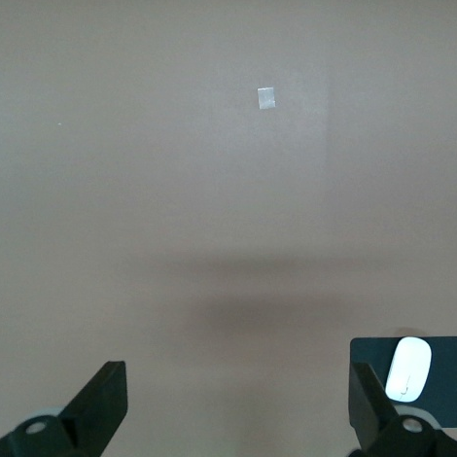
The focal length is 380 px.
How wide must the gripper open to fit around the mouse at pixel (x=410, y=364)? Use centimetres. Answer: Somewhere near 5.8 cm.
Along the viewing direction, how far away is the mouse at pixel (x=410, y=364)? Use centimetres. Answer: Maybe 59.9 cm.
